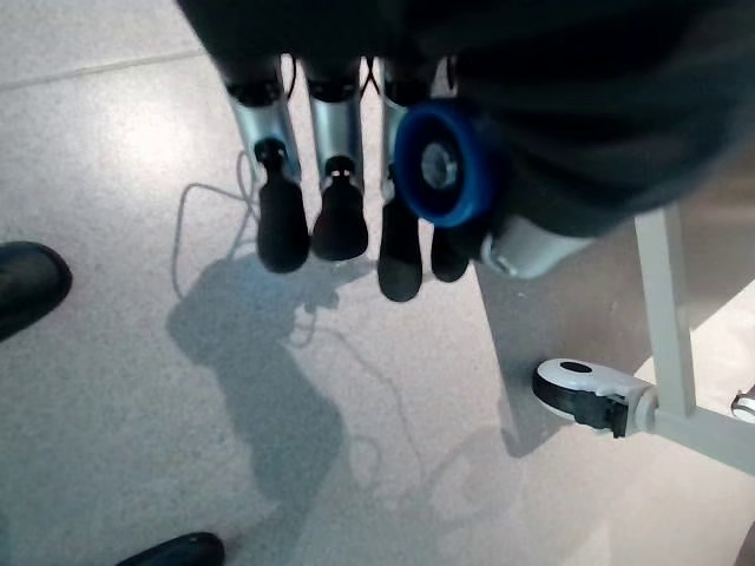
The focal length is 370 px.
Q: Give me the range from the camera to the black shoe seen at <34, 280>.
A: 30.3 centimetres or so.
